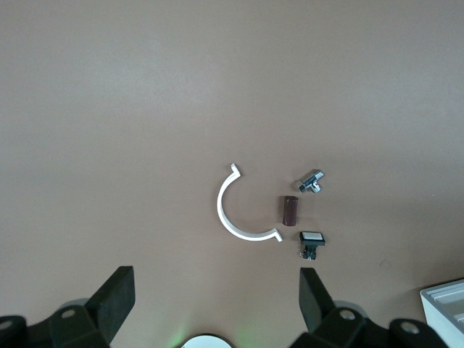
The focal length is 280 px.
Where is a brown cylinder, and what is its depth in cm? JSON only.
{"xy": [291, 201], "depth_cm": 59.5}
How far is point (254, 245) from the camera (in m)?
0.649
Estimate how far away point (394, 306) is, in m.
0.665
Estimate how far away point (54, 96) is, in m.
0.595
